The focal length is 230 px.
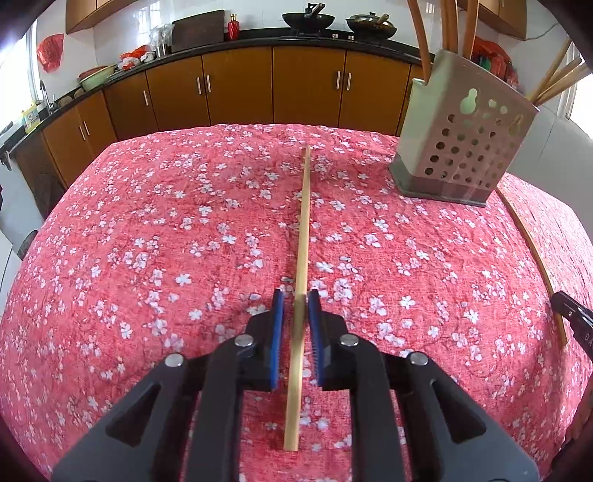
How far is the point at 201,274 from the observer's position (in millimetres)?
141

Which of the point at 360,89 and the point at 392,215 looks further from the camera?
the point at 360,89

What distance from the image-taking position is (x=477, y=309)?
0.125 metres

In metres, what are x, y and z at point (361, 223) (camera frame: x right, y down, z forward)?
(0.052, -0.015, 0.175)

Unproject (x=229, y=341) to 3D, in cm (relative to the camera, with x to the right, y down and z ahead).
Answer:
(-2.4, 3.6, 7.5)

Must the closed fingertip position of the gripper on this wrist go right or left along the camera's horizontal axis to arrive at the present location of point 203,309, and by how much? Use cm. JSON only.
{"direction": "left", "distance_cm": 5.5}

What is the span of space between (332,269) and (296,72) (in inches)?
48.08

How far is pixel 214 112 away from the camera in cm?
112.4

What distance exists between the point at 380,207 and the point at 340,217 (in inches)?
1.63

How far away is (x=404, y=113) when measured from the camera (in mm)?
1104

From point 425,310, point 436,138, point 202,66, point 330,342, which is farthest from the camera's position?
point 202,66

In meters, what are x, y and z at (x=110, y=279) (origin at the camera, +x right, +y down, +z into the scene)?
(-0.144, 0.028, 0.132)

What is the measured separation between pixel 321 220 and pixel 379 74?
1.256m

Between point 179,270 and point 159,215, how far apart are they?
0.219ft

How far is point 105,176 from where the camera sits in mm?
220

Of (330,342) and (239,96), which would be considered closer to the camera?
(330,342)

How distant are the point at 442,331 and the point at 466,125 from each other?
0.165m

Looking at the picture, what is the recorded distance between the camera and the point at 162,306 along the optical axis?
0.124 meters

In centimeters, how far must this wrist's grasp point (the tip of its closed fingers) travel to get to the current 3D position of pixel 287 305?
0.5

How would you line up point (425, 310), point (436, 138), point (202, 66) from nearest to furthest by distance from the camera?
point (425, 310) → point (436, 138) → point (202, 66)

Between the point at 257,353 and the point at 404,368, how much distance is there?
5.3 cm

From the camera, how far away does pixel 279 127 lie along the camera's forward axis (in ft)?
0.933

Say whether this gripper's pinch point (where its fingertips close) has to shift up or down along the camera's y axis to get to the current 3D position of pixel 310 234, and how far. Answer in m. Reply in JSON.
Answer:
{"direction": "up", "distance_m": 0.041}

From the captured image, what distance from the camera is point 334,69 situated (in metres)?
0.938

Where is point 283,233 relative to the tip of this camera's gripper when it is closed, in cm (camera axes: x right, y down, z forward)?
(-0.9, -4.1, 3.5)

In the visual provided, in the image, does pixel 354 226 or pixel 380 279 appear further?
pixel 354 226

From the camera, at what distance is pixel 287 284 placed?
139 mm
